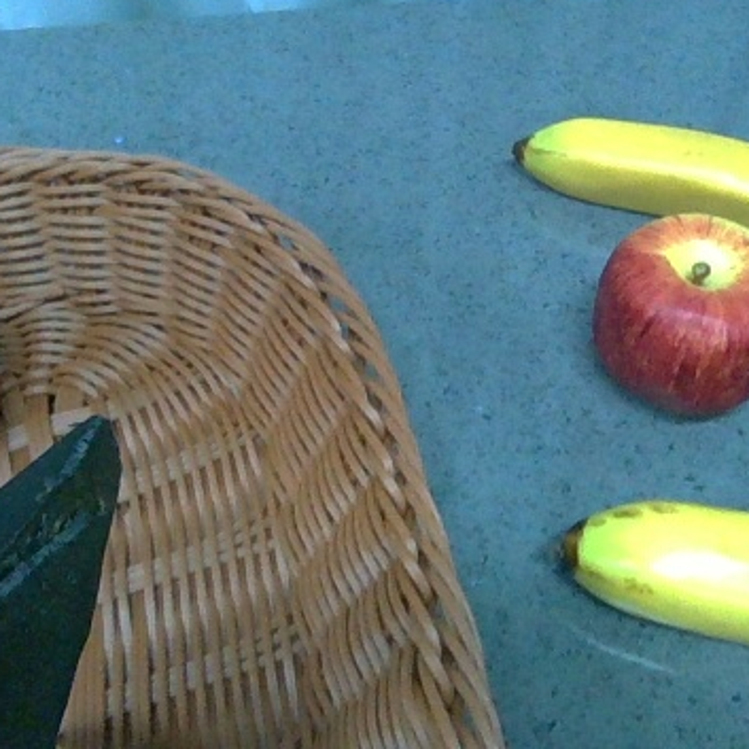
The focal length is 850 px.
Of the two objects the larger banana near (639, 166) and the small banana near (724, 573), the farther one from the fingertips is the larger banana.
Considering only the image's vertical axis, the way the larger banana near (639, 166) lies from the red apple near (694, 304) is up.
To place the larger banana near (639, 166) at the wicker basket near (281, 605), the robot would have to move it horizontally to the left in the image.
